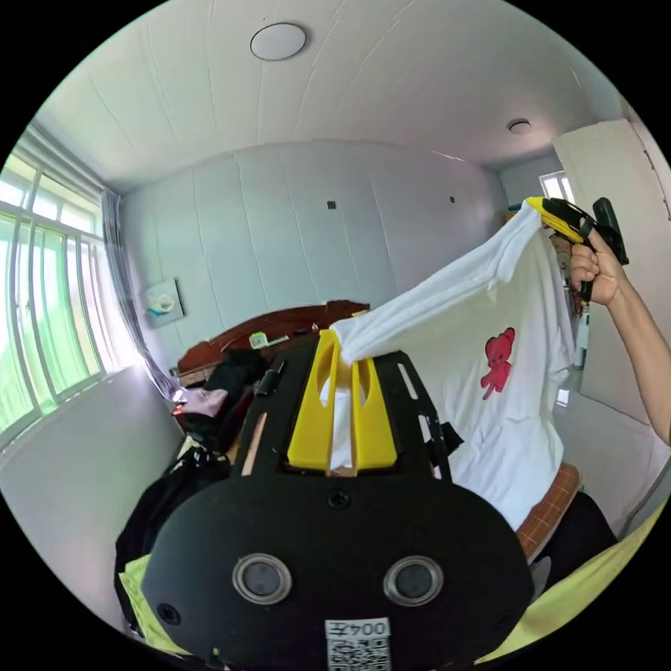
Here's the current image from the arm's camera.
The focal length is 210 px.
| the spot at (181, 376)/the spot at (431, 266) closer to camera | The spot at (181, 376). |
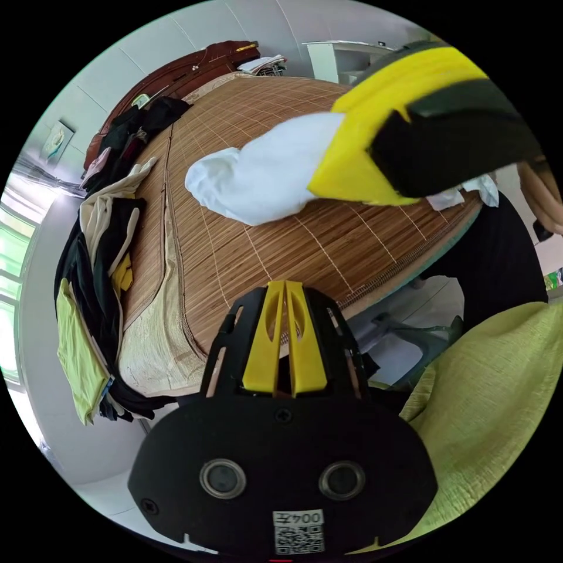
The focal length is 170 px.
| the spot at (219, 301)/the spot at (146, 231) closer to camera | The spot at (219, 301). |
